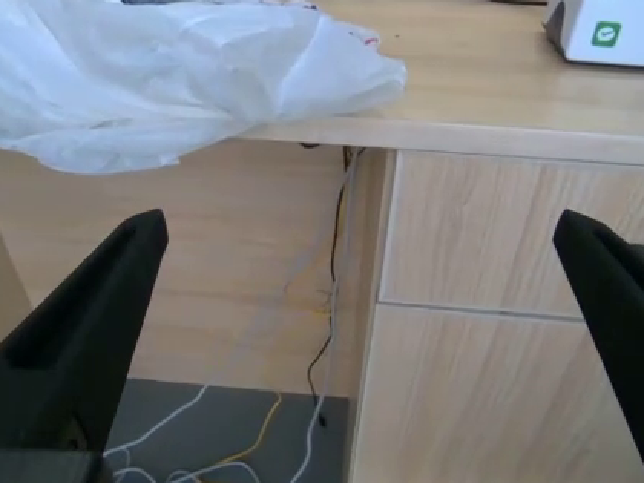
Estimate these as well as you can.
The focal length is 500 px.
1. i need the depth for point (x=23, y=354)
roughly 8.3 cm
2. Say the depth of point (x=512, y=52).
roughly 41.2 cm
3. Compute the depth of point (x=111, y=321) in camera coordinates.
roughly 9.5 cm
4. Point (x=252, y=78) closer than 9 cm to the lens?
no
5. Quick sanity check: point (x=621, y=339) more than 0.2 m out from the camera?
no
